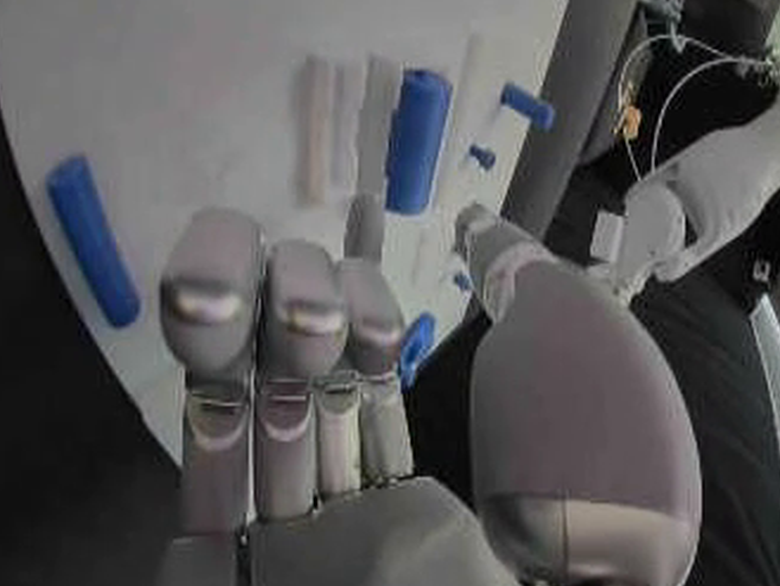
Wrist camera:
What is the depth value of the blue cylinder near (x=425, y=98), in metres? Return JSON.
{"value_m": 0.134}
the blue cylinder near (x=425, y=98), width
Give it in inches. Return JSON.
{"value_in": 1.0}
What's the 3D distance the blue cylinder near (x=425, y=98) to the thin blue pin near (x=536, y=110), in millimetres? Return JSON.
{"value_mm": 123}
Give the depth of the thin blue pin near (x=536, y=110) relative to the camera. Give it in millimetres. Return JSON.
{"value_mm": 211}
